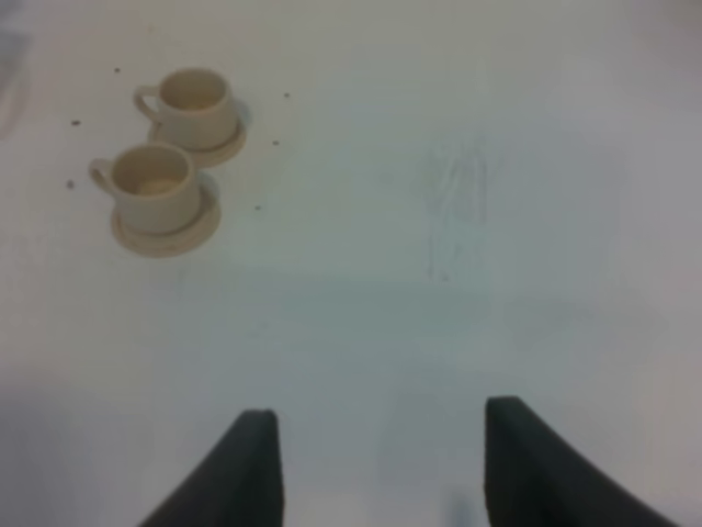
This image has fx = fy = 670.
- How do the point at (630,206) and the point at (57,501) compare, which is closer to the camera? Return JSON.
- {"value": "point at (57,501)"}
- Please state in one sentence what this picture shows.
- The picture shows a pair of beige cups on saucers upon a pale surface, viewed from above with two dark gripper fingers in the foreground.
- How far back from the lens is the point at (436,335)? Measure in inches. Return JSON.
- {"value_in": 17.0}
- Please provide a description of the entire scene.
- Two beige cups, each resting on a matching saucer, stand near the upper left of a pale, largely empty surface. Several small dark spots are visible on the surface around them, and faint scuff marks appear to their right. Two dark gripper fingers extend into view from the bottom edge.
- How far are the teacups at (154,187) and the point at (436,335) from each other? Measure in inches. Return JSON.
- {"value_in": 8.6}
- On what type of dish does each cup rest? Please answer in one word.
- Saucer
